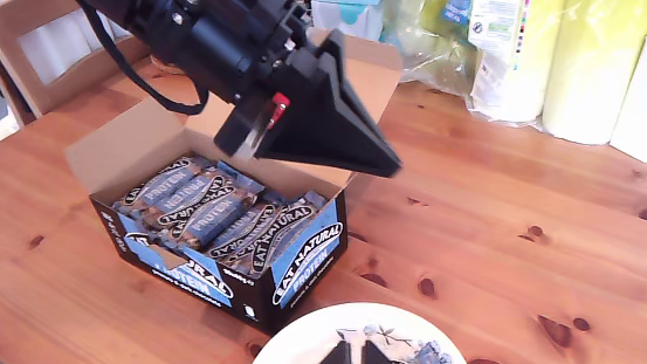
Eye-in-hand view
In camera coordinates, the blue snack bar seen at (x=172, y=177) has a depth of 61.0 cm.
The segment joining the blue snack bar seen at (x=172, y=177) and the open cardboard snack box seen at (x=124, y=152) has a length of 5.6 cm.
